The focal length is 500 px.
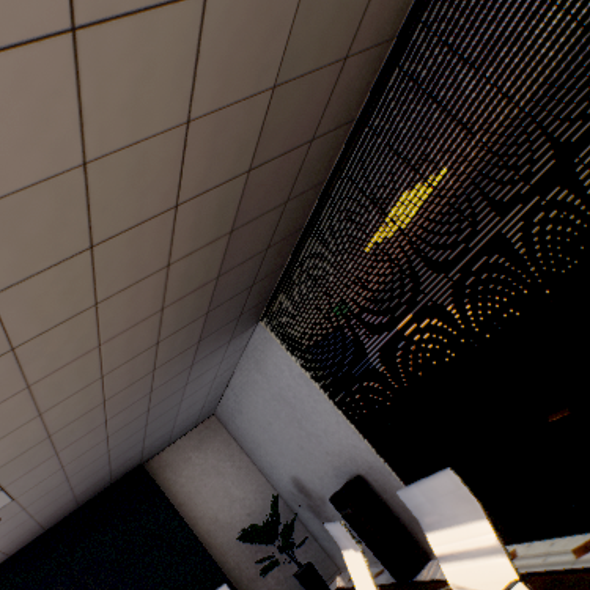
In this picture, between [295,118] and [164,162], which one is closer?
[164,162]

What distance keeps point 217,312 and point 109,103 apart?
254cm

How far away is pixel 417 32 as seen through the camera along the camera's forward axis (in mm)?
3163

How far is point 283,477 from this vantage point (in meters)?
6.82

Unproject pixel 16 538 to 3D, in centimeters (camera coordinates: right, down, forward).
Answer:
(-322, 281, 510)

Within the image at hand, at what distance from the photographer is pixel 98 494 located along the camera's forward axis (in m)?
6.26

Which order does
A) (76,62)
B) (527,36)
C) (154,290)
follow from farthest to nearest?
(154,290) > (527,36) > (76,62)

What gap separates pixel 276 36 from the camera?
2.27m

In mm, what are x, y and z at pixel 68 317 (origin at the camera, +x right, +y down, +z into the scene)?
(-1227, 123, 2599)

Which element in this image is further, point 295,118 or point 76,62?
point 295,118

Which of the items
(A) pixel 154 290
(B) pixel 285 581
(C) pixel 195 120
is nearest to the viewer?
(C) pixel 195 120

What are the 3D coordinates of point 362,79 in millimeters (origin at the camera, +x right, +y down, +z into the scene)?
(343, -1153, 3092)

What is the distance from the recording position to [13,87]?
1.51 m

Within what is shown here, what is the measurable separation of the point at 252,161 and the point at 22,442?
2.52 metres

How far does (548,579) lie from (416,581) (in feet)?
5.85

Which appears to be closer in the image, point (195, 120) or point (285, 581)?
point (195, 120)

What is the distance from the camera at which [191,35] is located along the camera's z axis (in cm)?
191

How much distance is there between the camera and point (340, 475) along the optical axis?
5.64 metres

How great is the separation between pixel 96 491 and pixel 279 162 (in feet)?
16.9

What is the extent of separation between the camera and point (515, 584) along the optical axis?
205 cm

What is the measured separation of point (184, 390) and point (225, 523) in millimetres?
2632

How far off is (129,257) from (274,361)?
3.10 meters

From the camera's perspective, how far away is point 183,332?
158 inches
